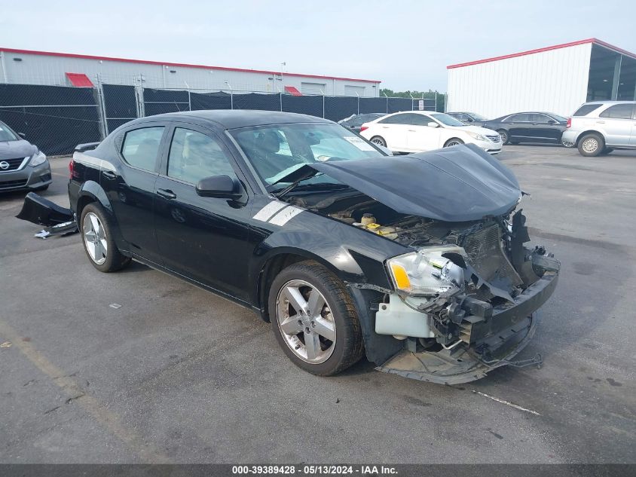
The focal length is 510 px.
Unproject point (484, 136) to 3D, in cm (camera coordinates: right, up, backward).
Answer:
(515, 316, -1578)

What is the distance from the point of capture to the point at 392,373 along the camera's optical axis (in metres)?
3.10

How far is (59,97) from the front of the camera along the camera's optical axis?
16.9 metres

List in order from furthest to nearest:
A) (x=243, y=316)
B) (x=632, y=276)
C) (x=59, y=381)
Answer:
(x=632, y=276) → (x=243, y=316) → (x=59, y=381)

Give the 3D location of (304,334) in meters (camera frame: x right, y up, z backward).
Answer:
(-0.10, -0.66, -3.50)

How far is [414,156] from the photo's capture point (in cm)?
398

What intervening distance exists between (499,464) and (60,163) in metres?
15.6

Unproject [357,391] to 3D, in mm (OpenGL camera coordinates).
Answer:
(253, -979, -3275)

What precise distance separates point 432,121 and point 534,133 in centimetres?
777

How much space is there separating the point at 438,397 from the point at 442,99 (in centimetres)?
4198

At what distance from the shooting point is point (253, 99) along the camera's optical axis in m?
22.9

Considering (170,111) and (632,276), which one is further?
(170,111)

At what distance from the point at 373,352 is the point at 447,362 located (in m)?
0.46

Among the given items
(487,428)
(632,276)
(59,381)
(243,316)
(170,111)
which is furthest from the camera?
(170,111)

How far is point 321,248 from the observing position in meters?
3.24

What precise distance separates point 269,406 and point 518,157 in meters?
16.2

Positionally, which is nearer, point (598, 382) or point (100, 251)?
point (598, 382)

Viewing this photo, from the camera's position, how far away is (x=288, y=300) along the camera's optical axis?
138 inches

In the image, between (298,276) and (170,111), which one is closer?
(298,276)

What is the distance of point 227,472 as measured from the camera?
2.57 meters

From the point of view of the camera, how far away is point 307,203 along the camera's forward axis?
12.0 ft

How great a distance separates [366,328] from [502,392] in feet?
3.22

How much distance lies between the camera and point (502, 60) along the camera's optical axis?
30492mm
